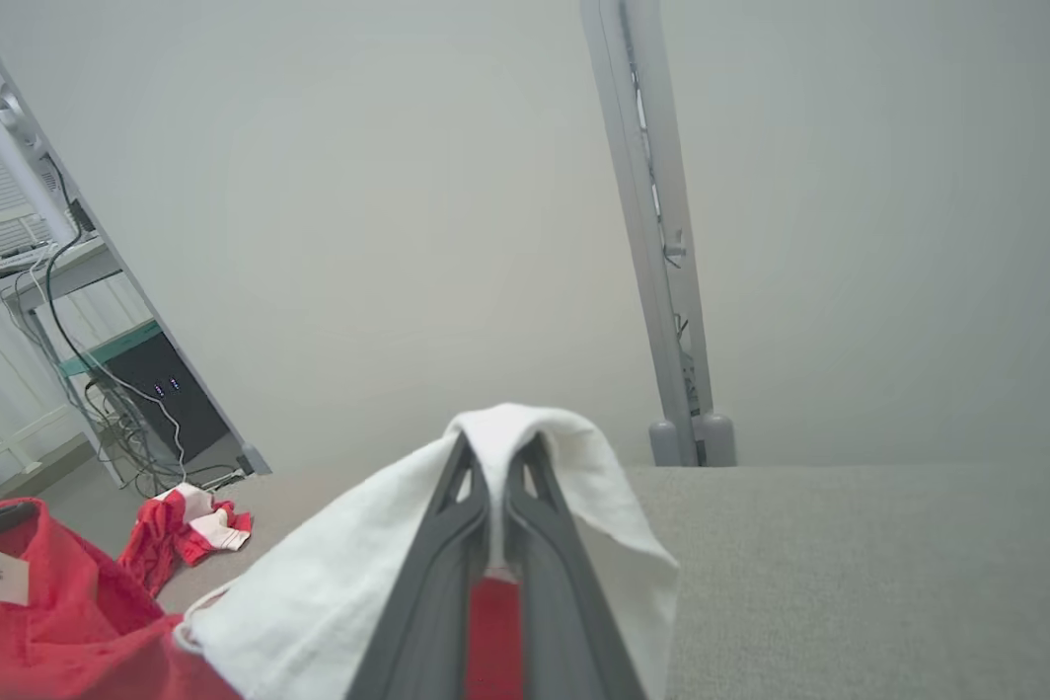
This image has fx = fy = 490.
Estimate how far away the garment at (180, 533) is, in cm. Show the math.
Actual size ~ 8.4 cm
Edges: (159, 495), (197, 562)
Size in pixels = sqrt((197 - 159)**2 + (562 - 495)**2) = 77 px
Depth = focal length * actual size / size in pixels = 490 * 8.4 / 77 = 53.5 cm
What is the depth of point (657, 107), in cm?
53.1
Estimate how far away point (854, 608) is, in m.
0.281
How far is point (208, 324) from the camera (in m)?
0.993
